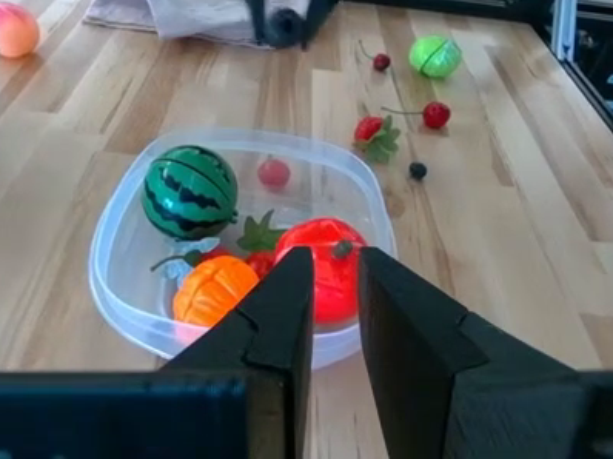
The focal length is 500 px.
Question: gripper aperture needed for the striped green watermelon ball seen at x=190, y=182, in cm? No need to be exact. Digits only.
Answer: 6

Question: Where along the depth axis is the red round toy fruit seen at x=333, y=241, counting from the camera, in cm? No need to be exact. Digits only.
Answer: 28

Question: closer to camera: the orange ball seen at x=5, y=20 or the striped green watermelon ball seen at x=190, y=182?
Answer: striped green watermelon ball

